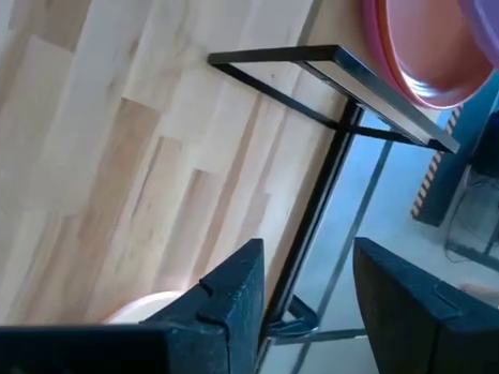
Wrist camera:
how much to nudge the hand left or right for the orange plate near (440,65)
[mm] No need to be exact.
right: 135 millimeters
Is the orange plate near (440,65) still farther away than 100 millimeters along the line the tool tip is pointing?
yep
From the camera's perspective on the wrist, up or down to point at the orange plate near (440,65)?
up
